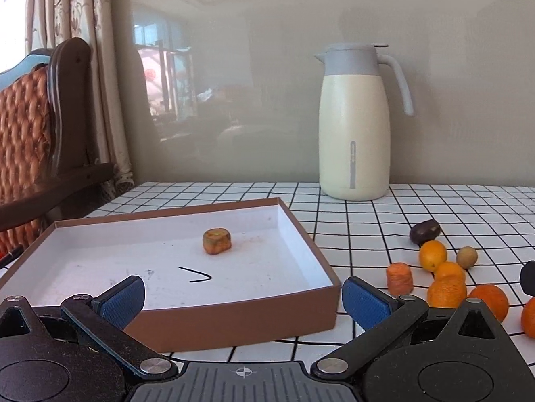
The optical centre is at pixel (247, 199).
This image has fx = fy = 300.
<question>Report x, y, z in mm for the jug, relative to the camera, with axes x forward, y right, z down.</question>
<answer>(441, 173, -148)</answer>
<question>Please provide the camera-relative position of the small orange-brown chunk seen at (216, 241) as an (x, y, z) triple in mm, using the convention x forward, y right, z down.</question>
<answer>(348, -32, 41)</answer>
